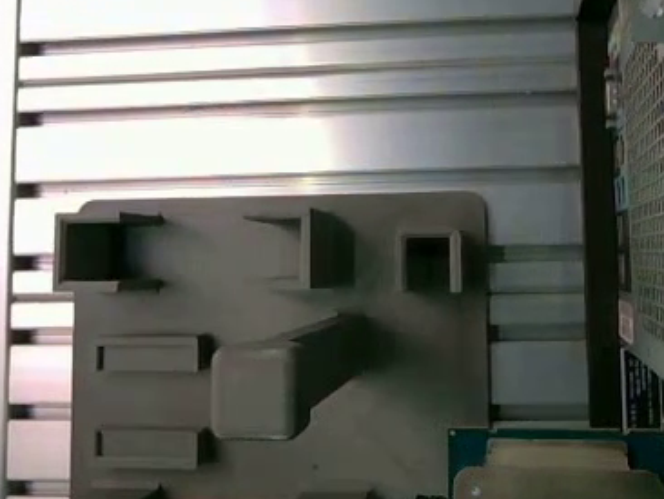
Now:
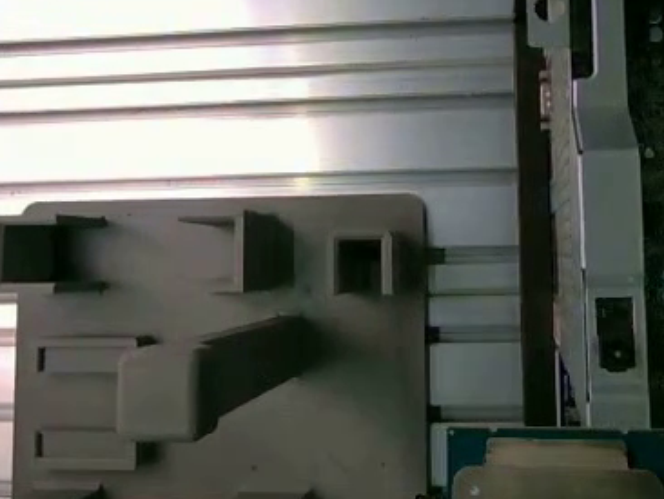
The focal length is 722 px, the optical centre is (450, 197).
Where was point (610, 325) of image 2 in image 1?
out of view
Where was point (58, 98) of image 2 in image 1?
[113, 96]
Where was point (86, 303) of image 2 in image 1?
[143, 302]
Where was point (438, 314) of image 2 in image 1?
[498, 313]
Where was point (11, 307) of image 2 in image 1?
[68, 305]
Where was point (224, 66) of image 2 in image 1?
[281, 63]
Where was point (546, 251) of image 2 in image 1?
[612, 249]
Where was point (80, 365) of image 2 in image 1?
[139, 364]
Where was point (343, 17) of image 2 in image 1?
[402, 14]
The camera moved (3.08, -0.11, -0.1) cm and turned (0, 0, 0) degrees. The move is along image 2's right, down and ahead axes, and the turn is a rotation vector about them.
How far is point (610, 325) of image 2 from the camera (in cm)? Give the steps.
Same point in image 1: out of view, so can't triangulate
Estimated depth ≈ 19.3 cm
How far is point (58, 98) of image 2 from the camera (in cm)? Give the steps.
Same point in image 1: (113, 96)
Lens distortion: small
With the camera's turn undone = (113, 96) rotated by (0, 0, 0) degrees = (113, 96)
Shift in x = 113 - 58 = 55 px
Pixels from centre = 113 - 450 = -337 px
Depth = (focal length · move right - pixels from centre · move ahead) / shift = (722 · 3.08 - (-337) · (-0.1)) / 55 = (2223.76 - 33.7) / 55 = 2190.06 / 55 = 39.8 cm
